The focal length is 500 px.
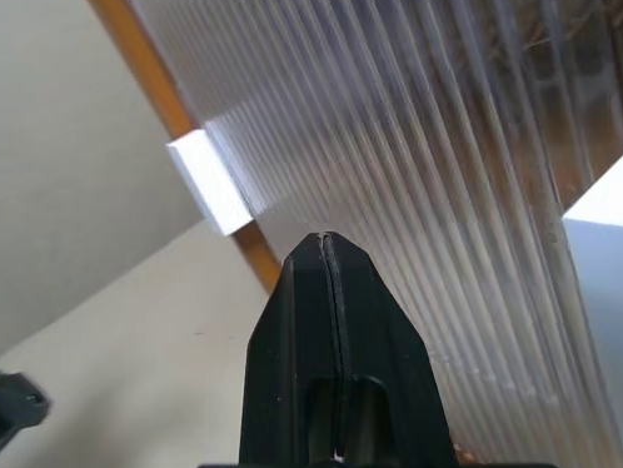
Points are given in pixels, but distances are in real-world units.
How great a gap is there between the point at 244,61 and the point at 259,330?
0.143 meters

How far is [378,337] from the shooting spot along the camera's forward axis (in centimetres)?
7.5

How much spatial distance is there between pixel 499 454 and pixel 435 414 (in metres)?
0.145

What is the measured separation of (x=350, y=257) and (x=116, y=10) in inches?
10.68

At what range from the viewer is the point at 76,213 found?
0.807 m

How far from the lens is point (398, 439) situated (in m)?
0.065

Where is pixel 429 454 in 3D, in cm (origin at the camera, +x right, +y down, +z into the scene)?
(1.5, 2.8, 6.4)

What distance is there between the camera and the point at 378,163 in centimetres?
15.5

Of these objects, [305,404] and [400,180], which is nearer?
[305,404]

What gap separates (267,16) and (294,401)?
135 mm

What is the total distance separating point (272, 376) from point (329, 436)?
0.47 inches

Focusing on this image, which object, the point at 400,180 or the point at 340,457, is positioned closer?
the point at 340,457

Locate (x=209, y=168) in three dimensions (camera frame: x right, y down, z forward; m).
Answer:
(-0.063, -0.041, 0.300)

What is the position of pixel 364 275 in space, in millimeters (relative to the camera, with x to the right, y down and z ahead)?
(9, 7, 85)

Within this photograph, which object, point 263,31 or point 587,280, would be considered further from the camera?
point 263,31

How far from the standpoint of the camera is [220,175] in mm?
302

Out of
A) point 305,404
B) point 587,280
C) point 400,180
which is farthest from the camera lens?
point 400,180

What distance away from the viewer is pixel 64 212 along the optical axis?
2.617 ft

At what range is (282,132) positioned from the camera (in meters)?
0.200

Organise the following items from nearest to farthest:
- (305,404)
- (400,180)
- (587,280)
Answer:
(305,404)
(587,280)
(400,180)

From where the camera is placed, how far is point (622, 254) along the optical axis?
3.62 inches

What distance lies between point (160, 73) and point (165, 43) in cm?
2.8

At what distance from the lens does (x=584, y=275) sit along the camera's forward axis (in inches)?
3.94
